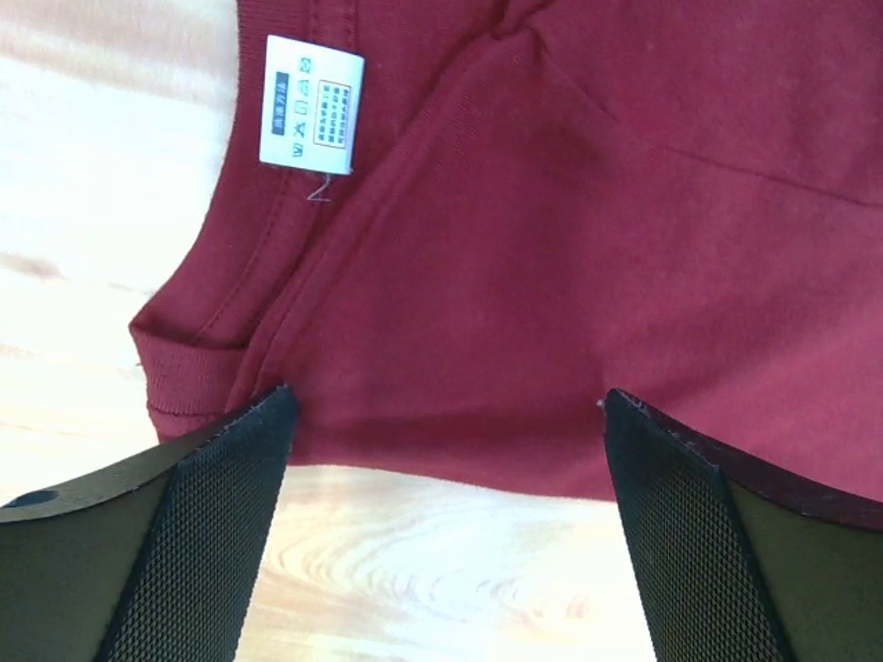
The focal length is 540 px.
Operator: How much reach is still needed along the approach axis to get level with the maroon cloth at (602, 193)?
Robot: Around 3cm.
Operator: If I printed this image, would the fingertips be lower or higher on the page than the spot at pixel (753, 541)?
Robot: Higher.
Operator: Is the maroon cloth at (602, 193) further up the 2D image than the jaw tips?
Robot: Yes.
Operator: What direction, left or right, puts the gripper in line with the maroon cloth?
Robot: Right.
